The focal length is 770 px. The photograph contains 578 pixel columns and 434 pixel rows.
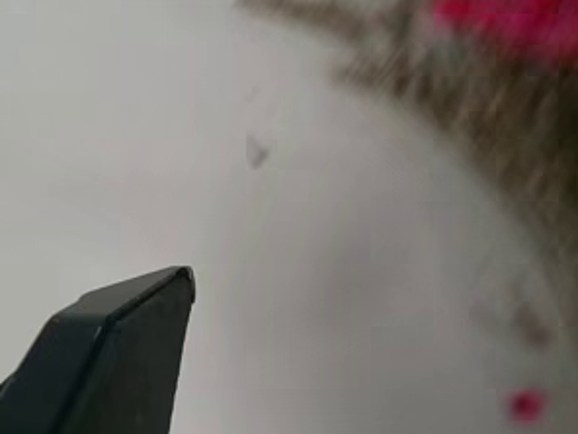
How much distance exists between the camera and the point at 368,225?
148 mm

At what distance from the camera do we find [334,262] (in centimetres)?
14.6

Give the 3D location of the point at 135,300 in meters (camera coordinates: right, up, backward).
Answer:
(-0.016, -0.009, -0.086)

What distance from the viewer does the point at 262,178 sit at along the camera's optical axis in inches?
6.09

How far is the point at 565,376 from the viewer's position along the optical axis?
13.8 cm

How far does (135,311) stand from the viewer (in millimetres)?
84

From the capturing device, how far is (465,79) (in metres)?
0.147

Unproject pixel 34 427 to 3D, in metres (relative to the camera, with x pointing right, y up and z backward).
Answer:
(-0.021, -0.018, -0.066)

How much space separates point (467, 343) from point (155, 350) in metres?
0.070

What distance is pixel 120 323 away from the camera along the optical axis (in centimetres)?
8.0

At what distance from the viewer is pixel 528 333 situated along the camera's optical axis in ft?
0.462

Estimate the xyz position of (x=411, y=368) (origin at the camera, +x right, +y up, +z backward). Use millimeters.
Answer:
(22, -28, -138)

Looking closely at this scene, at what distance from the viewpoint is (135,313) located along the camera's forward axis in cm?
8.3
